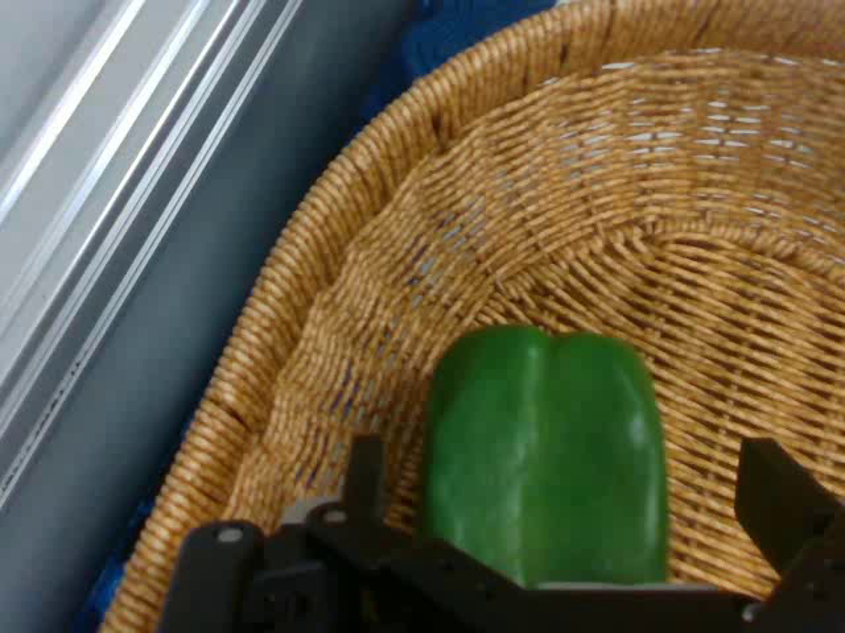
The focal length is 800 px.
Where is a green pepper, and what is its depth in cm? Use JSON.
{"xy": [548, 455], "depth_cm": 19.8}
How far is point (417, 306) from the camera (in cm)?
26.3
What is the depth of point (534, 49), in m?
0.231
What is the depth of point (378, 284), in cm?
25.0
